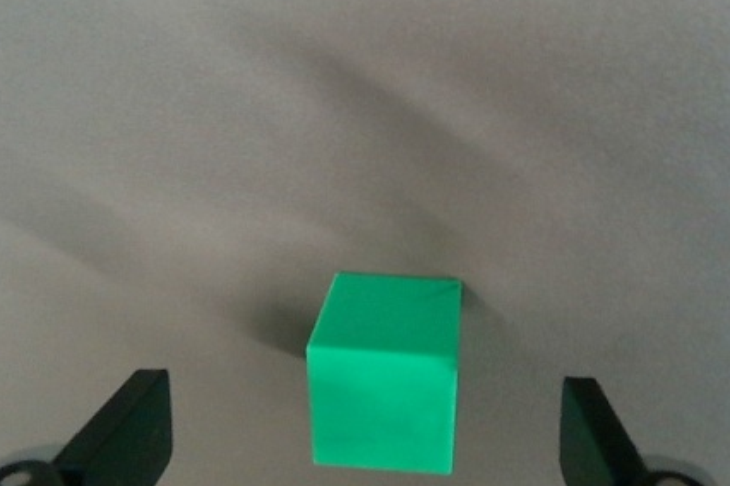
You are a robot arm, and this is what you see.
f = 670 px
How wide does the hand have to open to take the green cube near (386,373)? A rough figure will do. Answer: Just about 3 centimeters.
What depth does the camera see the green cube near (386,373) at? A rough figure will do. Answer: About 14 centimeters from the camera.
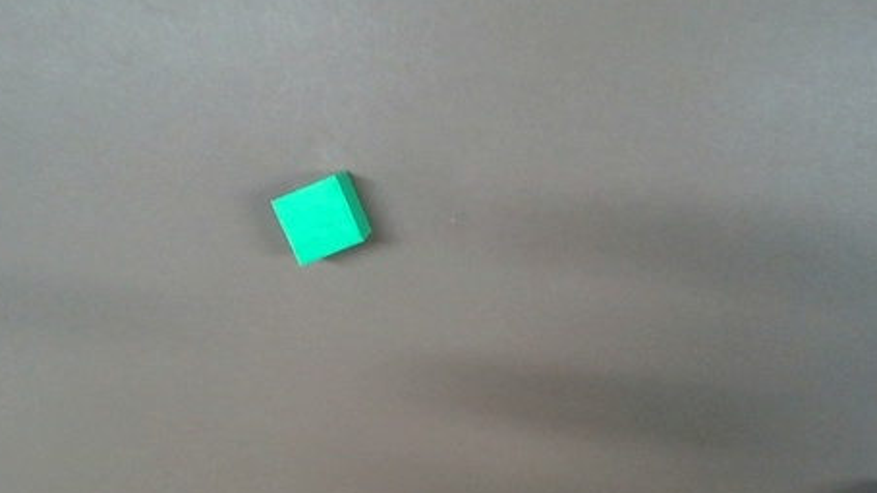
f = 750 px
What depth does the camera see the green cube near (321,217) at? A rough figure will do. Answer: About 36 centimeters from the camera.
